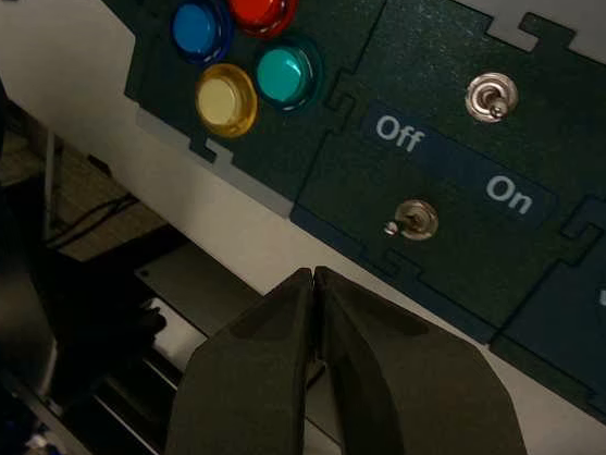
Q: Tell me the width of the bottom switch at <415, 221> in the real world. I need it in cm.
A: 1.7 centimetres
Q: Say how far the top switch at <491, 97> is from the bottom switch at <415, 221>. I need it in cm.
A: 5.4 centimetres
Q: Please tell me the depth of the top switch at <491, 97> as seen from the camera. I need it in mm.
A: 163 millimetres
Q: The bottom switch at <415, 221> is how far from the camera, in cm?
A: 18.6 centimetres
